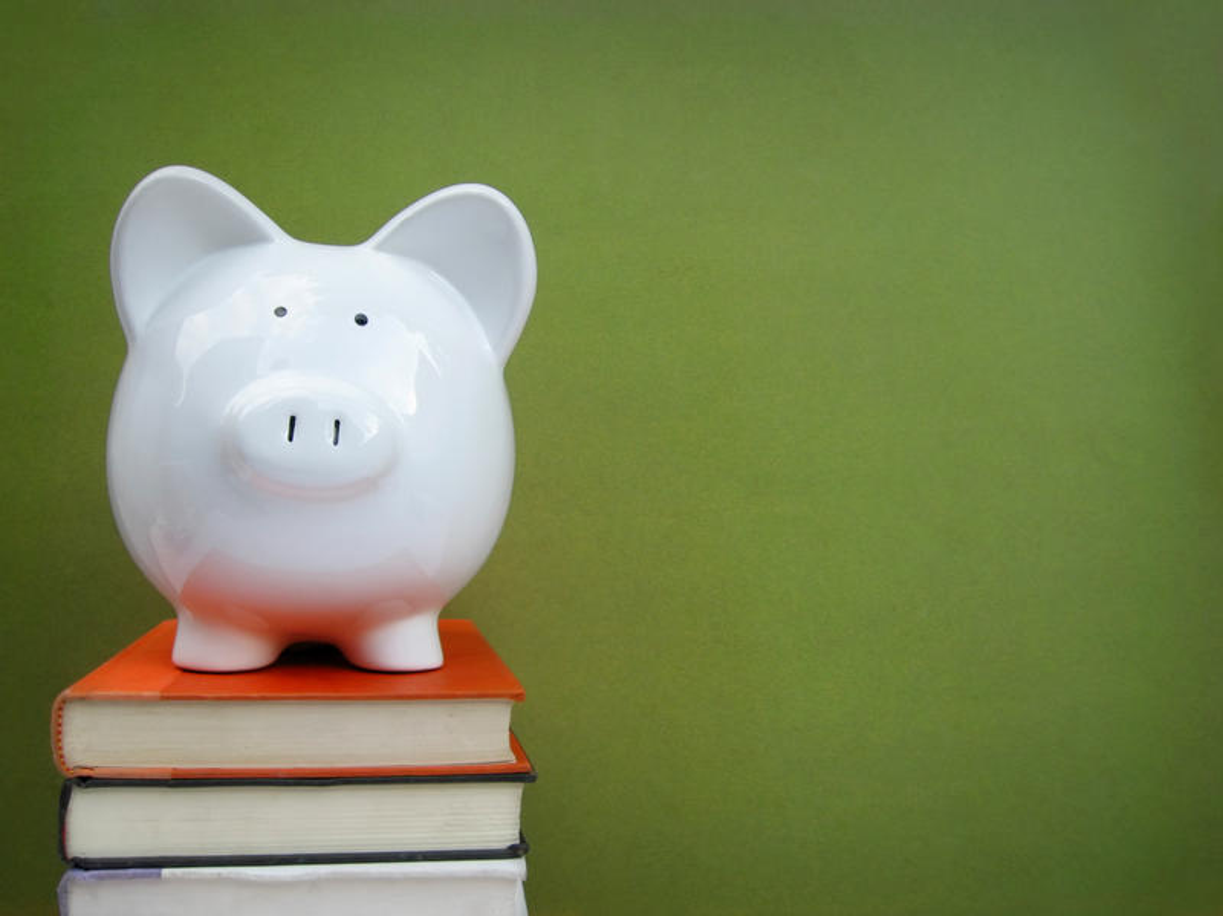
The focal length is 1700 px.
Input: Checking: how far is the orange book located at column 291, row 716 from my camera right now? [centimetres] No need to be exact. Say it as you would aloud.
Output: fifty-three centimetres
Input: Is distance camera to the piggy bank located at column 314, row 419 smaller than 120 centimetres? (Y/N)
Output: Y
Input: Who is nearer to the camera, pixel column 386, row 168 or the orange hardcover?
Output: the orange hardcover
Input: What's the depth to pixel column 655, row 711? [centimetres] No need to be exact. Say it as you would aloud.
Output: seventy-two centimetres
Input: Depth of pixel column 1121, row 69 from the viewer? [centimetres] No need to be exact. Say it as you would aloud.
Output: seventy-seven centimetres
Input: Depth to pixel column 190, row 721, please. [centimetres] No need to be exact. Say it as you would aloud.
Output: fifty-two centimetres
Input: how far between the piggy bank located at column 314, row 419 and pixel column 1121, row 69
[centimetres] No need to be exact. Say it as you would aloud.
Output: forty-four centimetres
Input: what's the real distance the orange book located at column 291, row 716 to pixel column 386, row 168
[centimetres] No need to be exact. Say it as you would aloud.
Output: twenty-nine centimetres
